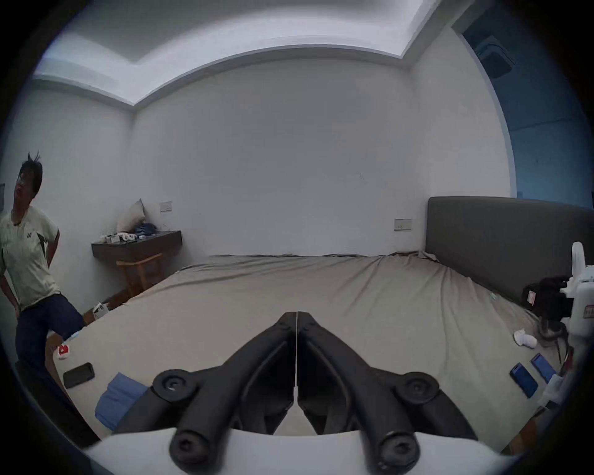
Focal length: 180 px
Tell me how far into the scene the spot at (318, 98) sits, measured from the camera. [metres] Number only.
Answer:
1.15
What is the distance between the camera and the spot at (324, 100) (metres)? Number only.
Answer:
1.15
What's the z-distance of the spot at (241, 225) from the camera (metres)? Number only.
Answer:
1.40
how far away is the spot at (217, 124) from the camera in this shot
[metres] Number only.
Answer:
1.24
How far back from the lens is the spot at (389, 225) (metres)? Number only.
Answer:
1.33
